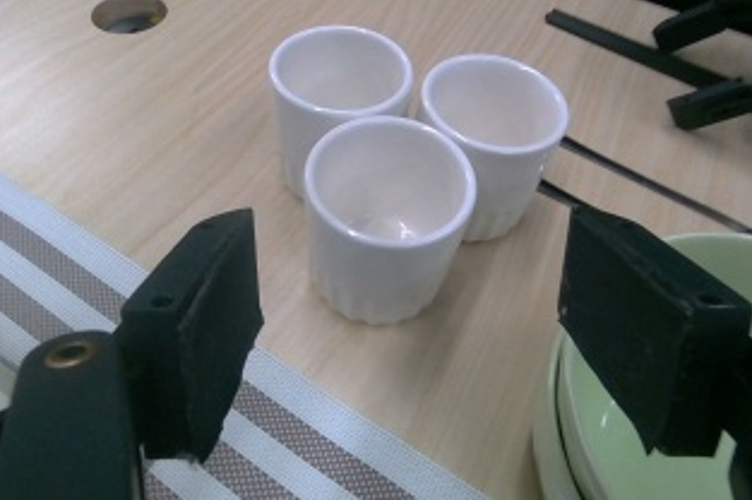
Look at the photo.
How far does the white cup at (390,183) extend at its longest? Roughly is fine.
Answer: 3 in
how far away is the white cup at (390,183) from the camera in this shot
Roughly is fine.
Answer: 9 in
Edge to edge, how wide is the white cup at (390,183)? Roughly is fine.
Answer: 2 in
